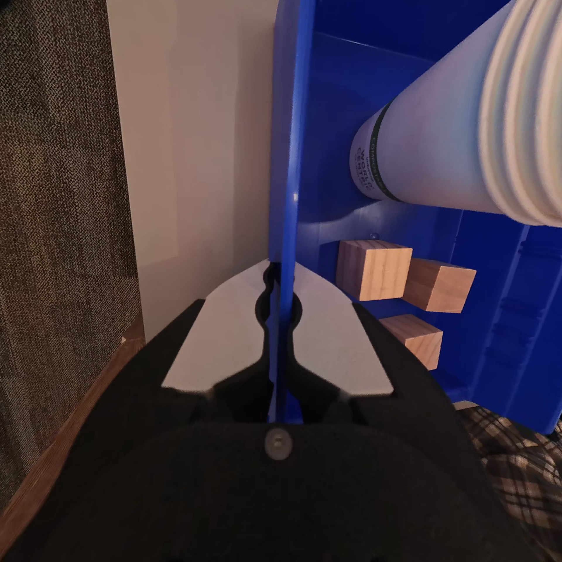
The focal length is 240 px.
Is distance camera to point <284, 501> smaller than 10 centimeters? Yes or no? Yes.
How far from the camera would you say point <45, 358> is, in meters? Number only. 0.867
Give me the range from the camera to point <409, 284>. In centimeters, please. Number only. 21.0
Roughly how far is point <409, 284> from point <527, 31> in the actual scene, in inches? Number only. 6.6
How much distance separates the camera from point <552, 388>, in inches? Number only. 6.8
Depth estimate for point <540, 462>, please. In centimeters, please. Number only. 37.2
